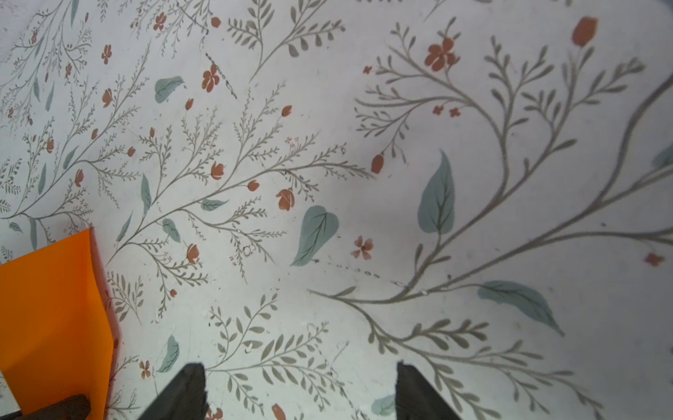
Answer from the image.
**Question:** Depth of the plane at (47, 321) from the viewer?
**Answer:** 20.5 centimeters

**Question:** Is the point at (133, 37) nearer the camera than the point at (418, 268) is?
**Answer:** No

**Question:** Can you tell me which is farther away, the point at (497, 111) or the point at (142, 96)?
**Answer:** The point at (142, 96)

